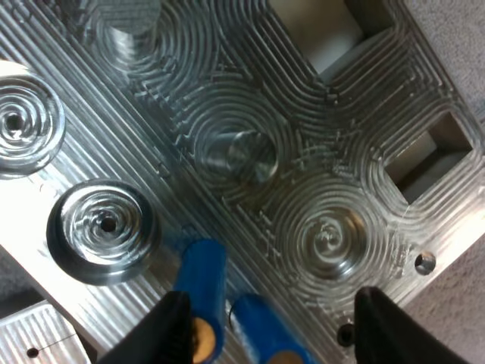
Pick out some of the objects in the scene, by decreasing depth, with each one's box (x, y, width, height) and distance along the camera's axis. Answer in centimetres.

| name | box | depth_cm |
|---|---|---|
| machined metal plate | [0, 301, 90, 63] | 19.9 |
| machined metal plate | [0, 0, 485, 364] | 19.1 |
| blue cylinder | [174, 240, 52, 124] | 15.7 |
| blue cylinder | [231, 294, 82, 70] | 15.5 |

